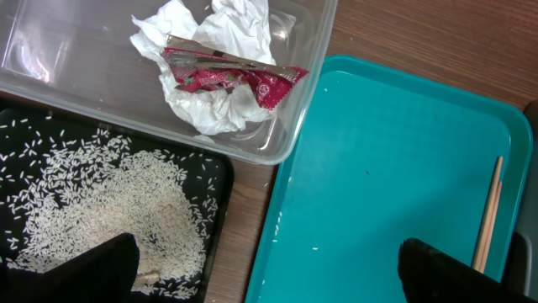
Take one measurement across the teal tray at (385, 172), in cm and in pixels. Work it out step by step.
Real size ≈ 30.3 cm
Edges: (278, 174), (511, 234)
Apparent size = √((511 - 278)² + (234 - 174)²) = 241 px
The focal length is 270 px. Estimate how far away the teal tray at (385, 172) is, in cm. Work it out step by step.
Distance from the camera = focal length × real size / apparent size = 270 × 30.3 / 241 = 33.9 cm
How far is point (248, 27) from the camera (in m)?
0.27
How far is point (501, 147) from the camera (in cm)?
35.0
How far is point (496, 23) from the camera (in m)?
0.35
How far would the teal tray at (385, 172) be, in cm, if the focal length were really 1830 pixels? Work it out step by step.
Distance from the camera = focal length × real size / apparent size = 1830 × 30.3 / 241 = 230.1 cm
